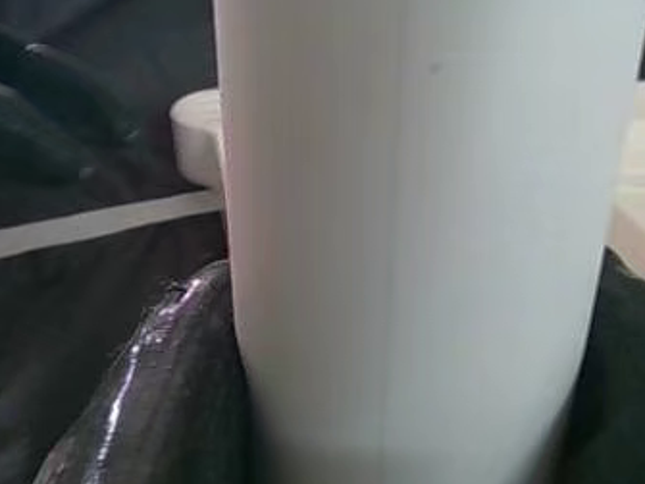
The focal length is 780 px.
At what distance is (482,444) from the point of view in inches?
2.68

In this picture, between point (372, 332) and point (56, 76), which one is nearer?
point (372, 332)

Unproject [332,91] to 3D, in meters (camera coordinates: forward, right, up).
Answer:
(0.058, 0.001, 0.011)

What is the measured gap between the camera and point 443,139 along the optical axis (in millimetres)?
57

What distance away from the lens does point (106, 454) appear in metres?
0.061

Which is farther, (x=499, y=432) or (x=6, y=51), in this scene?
(x=6, y=51)

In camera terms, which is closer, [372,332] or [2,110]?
[372,332]

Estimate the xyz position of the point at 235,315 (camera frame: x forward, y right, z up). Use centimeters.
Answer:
(7.4, -0.8, -0.7)

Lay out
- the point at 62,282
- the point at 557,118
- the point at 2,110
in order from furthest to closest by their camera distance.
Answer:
the point at 62,282 > the point at 2,110 > the point at 557,118

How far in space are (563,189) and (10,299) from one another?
11.59 inches

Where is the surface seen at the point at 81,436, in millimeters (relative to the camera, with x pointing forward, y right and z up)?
(64, -20, -16)

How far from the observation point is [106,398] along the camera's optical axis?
67 millimetres

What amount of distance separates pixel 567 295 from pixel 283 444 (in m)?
0.029

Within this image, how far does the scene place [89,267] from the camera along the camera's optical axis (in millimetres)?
337

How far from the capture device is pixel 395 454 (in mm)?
68

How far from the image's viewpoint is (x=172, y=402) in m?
0.065

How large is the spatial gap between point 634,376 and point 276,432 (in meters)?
0.032

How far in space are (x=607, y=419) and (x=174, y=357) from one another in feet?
0.124

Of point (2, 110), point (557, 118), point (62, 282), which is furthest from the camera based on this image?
point (62, 282)

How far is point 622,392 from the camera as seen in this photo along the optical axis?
66 millimetres

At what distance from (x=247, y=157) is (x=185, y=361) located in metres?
0.019

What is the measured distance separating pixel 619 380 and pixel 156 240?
31.4cm

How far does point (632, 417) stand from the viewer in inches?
2.53
